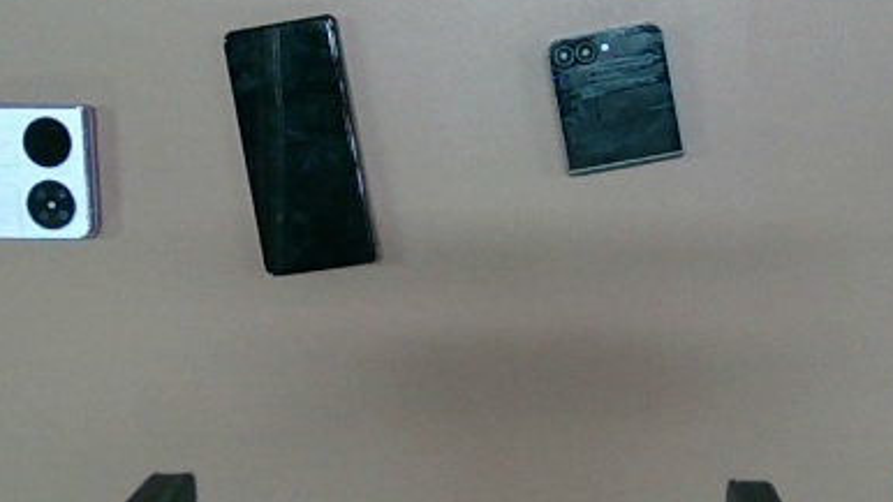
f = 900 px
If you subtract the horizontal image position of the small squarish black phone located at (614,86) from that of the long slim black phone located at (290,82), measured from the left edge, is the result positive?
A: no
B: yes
A
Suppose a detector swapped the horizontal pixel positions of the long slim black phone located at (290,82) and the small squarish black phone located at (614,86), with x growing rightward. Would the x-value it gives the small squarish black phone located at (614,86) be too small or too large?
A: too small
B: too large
A
